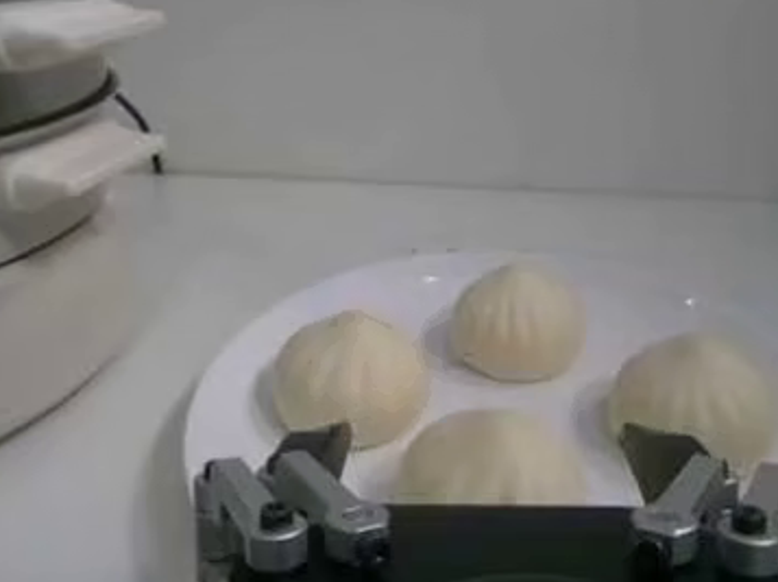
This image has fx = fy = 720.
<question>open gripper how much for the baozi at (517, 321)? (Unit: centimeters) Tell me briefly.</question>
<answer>The real width of the baozi at (517, 321) is roughly 7.7 centimetres.</answer>
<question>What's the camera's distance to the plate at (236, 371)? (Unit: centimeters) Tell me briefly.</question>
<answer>The depth of the plate at (236, 371) is 36.0 centimetres.</answer>
